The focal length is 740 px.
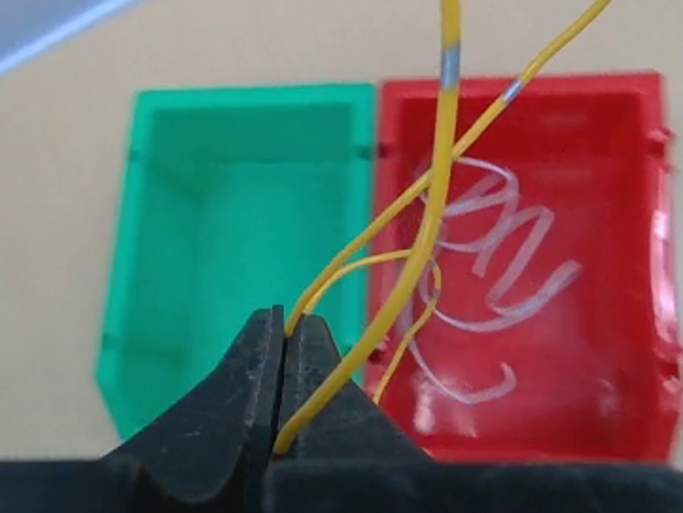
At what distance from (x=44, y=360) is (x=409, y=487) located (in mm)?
426

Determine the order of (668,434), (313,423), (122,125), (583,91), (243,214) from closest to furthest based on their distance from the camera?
(313,423) → (668,434) → (583,91) → (243,214) → (122,125)

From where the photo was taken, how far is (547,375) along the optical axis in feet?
1.171

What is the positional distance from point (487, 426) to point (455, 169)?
0.424 feet

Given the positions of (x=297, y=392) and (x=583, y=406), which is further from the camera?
(x=583, y=406)

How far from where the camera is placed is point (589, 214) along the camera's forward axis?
14.52 inches

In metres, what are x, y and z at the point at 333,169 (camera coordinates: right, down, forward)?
(-0.004, -0.048, 0.405)

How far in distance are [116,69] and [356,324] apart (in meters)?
0.257

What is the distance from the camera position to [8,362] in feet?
1.391

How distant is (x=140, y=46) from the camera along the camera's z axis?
1.507 ft

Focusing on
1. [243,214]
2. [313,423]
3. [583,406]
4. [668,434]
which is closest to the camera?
[313,423]

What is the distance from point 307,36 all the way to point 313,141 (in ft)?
0.305

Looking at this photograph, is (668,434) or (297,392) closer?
(297,392)

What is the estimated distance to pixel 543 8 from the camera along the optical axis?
16.11 inches

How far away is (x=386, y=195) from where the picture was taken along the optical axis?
1.041 ft

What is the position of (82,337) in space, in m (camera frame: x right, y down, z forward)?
(-0.148, 0.046, 0.419)

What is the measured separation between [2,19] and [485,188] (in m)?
0.318

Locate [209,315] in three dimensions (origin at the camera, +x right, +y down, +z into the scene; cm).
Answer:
(-7.2, 3.2, 40.1)

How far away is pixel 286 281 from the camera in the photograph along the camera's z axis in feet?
1.302

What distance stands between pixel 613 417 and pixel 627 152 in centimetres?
12.1

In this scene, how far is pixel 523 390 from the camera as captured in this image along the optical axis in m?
0.358

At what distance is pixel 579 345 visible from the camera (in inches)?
14.05

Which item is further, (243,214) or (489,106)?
(243,214)
